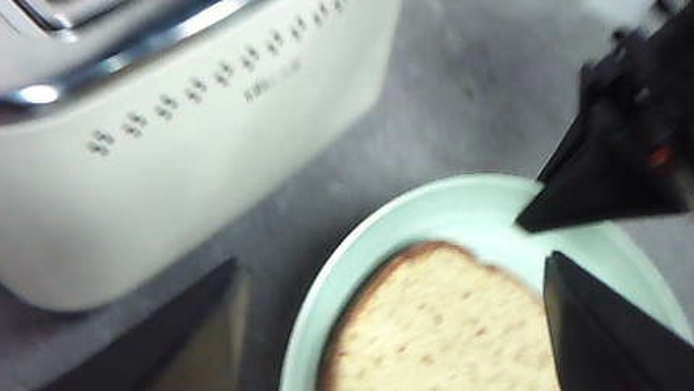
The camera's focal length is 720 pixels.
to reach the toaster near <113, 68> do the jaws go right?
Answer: No.
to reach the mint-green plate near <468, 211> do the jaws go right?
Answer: Yes.
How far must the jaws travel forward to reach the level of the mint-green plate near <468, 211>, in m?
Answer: 0.217 m.
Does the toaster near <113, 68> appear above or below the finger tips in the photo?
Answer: Above.
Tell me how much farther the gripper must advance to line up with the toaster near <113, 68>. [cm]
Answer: 12.9 cm.
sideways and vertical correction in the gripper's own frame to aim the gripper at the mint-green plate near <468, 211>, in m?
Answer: 0.035 m right, 0.109 m down.
